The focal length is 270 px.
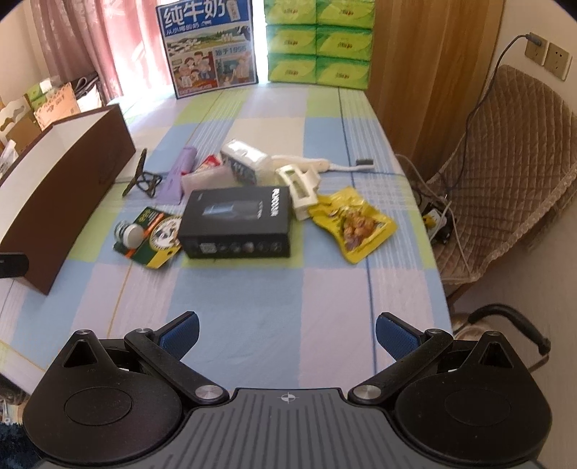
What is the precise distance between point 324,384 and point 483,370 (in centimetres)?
20.0

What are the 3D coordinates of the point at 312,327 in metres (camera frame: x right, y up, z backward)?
(0.026, -0.079, -0.266)

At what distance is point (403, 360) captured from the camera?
0.229 feet

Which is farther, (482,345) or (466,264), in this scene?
(466,264)

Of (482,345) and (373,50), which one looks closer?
(482,345)

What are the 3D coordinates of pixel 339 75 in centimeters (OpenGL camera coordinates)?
(12.8, 43.3, -56.3)

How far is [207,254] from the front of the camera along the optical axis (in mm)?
311

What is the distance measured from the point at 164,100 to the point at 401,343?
0.783 meters

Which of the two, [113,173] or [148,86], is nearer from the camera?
[113,173]

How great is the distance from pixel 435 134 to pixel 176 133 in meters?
0.838

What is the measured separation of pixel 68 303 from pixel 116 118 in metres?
0.334

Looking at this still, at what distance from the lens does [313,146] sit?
1.451 ft

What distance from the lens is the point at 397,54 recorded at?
1.899 feet

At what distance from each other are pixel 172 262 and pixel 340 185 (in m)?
0.258

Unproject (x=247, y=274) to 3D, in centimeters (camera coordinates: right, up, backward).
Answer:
(-4.5, -2.8, -30.5)

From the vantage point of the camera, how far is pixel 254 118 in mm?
508

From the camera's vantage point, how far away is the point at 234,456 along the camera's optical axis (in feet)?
0.124

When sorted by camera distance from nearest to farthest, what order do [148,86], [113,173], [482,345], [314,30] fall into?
[482,345], [113,173], [314,30], [148,86]

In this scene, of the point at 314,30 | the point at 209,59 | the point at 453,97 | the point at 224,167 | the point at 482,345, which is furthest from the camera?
the point at 453,97

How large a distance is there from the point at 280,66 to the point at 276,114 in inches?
7.76

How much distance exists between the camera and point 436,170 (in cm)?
92.1

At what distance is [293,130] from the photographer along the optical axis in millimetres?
475

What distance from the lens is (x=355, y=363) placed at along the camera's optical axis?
241 mm
